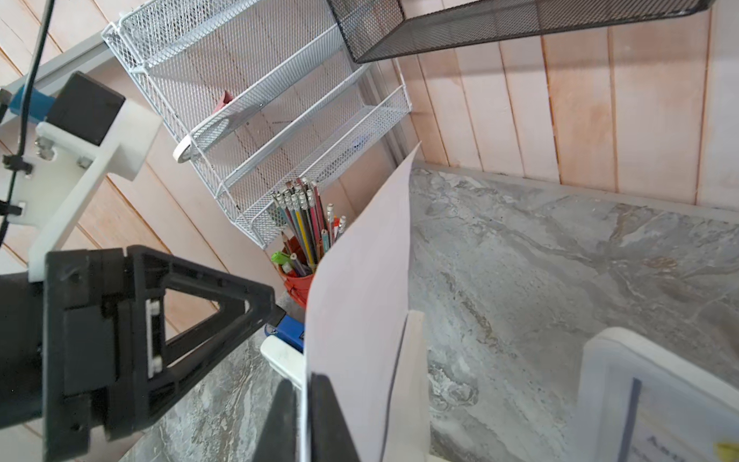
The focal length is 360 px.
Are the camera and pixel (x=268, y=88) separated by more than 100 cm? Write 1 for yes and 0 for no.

0

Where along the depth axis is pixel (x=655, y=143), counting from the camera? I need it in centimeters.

47.4 cm.

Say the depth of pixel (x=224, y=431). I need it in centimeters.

47.2 cm.

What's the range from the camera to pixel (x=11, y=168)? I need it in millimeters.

133 mm.

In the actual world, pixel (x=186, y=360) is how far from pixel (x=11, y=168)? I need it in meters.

0.112 m.

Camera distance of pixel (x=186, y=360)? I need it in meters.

0.156 m.

